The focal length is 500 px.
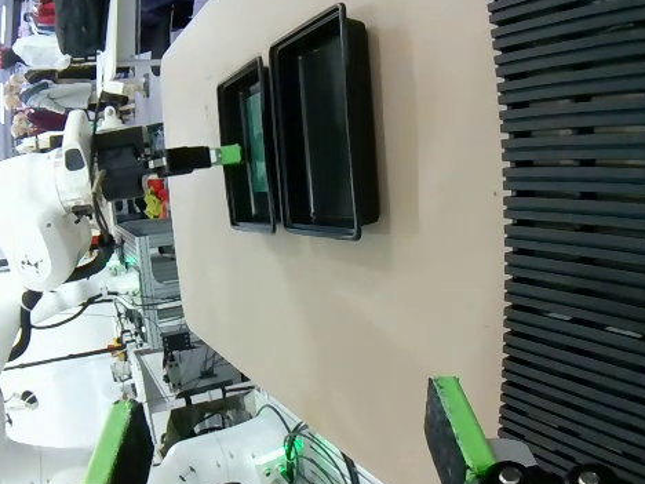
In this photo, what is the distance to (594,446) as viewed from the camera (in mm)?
224

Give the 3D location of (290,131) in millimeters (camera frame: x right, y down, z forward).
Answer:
(-32, -109, 487)

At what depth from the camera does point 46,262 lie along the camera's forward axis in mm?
526

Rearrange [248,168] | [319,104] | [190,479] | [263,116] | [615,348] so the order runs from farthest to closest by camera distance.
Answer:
[190,479]
[248,168]
[263,116]
[319,104]
[615,348]

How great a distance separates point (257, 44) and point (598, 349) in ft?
1.651

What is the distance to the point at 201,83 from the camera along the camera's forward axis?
76.9 cm

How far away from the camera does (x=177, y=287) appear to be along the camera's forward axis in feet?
8.485

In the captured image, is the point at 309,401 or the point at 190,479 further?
the point at 190,479

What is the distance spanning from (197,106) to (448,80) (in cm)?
57.1

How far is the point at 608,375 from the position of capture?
0.716ft

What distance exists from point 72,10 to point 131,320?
167.3 cm

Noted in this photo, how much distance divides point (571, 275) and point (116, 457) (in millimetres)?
223

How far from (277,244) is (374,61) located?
27.1cm

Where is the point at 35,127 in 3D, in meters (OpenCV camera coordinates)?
(-3.001, -1.241, 4.558)

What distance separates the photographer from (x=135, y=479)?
4.48 inches

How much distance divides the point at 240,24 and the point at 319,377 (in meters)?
0.451

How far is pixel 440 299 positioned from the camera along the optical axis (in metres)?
0.357

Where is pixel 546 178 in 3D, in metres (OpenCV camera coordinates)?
(0.117, -0.034, 0.243)

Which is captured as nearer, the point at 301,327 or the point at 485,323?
the point at 485,323

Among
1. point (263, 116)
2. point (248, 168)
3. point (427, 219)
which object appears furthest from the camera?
point (248, 168)

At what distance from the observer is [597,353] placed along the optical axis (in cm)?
22.3

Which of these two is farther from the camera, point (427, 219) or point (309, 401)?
point (309, 401)

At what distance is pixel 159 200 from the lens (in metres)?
4.168
